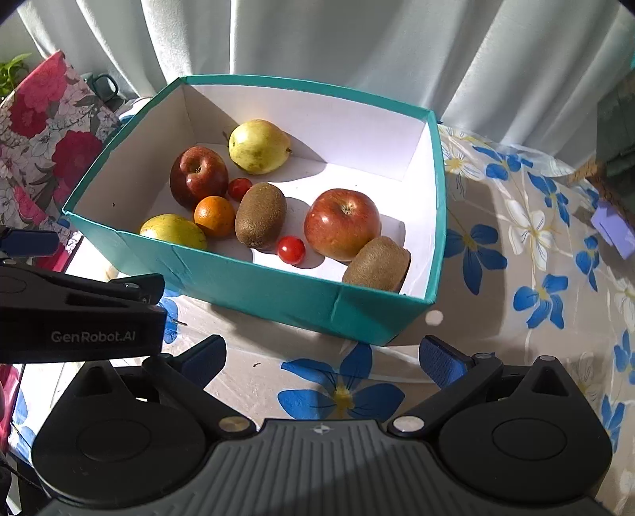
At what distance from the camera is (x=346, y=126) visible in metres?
0.292

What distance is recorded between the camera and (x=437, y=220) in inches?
7.67

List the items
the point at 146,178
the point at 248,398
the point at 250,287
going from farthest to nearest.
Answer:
the point at 146,178, the point at 248,398, the point at 250,287

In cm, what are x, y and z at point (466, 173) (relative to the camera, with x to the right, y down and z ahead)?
(20.1, -13.0, 36.3)

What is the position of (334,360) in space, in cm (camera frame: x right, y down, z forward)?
(1.1, 7.9, 24.5)

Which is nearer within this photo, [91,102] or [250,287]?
[250,287]

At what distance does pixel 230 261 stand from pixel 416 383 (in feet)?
0.618

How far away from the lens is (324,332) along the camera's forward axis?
248 millimetres

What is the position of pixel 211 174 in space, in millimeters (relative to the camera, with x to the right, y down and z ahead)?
(-109, -92, 272)

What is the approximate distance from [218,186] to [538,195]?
45.9 centimetres

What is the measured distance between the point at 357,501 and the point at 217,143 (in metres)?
0.400

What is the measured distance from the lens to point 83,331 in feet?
0.234

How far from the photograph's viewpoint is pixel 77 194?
181 millimetres

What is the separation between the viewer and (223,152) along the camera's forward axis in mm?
346

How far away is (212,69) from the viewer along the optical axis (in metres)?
0.362

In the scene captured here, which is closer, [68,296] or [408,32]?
[68,296]

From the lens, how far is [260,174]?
12.43 inches

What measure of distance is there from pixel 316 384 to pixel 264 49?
42.4 cm

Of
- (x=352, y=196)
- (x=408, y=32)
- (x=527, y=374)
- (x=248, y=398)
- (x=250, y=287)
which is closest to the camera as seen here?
(x=527, y=374)

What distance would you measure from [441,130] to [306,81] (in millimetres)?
250

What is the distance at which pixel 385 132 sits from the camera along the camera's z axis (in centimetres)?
28.5

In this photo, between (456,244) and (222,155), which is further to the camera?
(222,155)

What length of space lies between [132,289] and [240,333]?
0.490 ft
